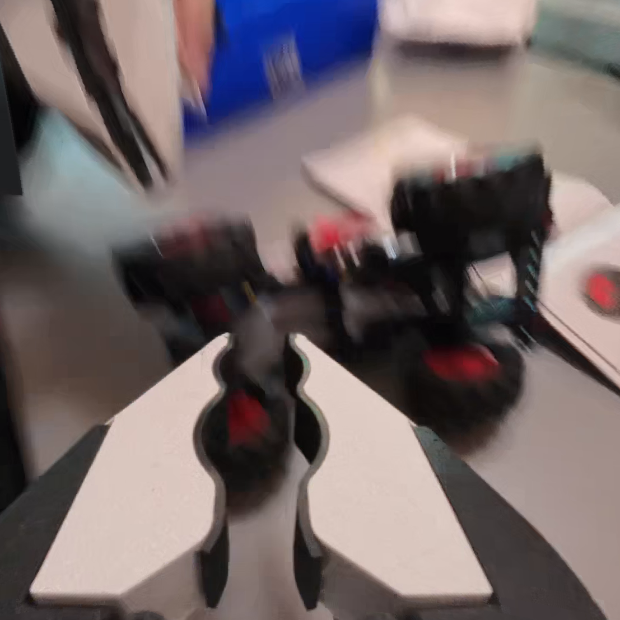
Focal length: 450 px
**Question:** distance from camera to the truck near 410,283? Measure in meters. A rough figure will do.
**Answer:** I'd say 0.23 meters.

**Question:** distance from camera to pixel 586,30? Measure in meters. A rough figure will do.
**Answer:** I'd say 0.58 meters.

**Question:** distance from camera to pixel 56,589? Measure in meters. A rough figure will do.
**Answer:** I'd say 0.05 meters.

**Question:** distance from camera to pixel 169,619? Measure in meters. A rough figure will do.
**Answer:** I'd say 0.06 meters.

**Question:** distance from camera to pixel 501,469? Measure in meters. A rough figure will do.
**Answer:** I'd say 0.22 meters.

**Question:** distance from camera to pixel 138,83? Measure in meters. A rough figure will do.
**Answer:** I'd say 0.16 meters.

